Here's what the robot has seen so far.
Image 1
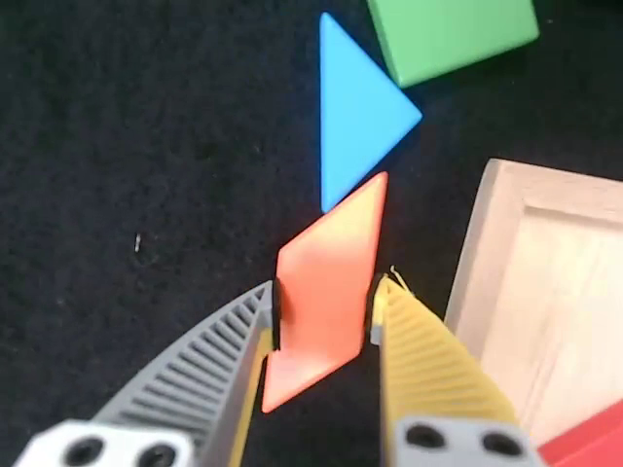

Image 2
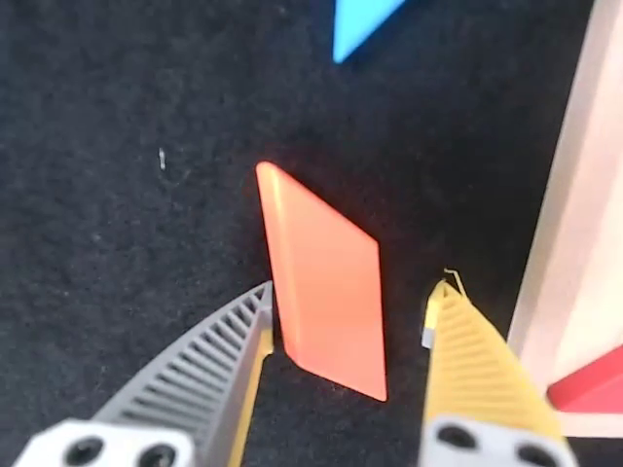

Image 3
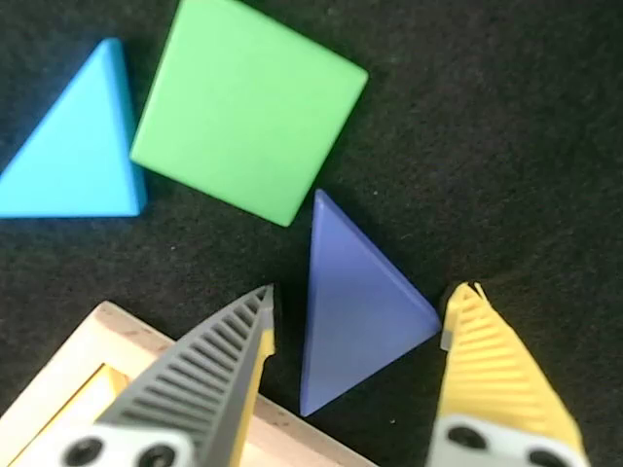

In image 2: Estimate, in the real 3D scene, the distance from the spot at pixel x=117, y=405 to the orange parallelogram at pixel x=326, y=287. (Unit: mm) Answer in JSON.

{"result_mm": 49}

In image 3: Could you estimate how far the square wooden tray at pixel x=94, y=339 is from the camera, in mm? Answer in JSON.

{"result_mm": 117}

